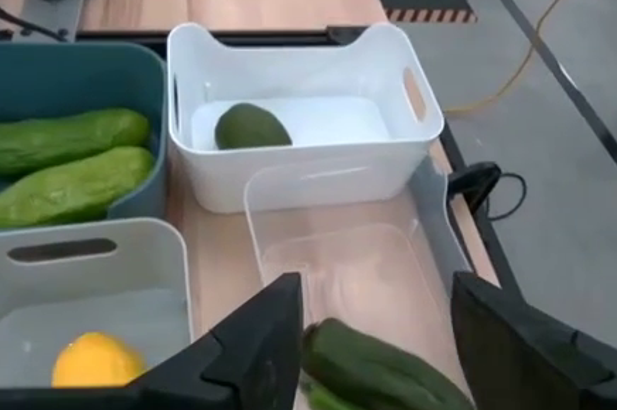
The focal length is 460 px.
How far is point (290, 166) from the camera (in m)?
0.322
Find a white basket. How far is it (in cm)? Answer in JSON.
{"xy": [6, 291], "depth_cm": 28.4}
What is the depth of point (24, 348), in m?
0.288
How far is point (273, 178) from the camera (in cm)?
33.1
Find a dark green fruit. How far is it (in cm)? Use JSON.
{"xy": [248, 127], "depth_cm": 35.3}
